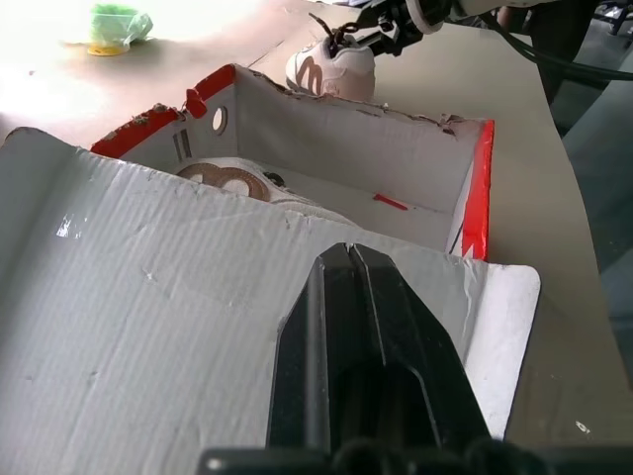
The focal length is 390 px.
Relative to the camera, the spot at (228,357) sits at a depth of 11 centimetres.
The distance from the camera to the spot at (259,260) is 12 centimetres.
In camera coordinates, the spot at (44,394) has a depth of 11 centimetres.
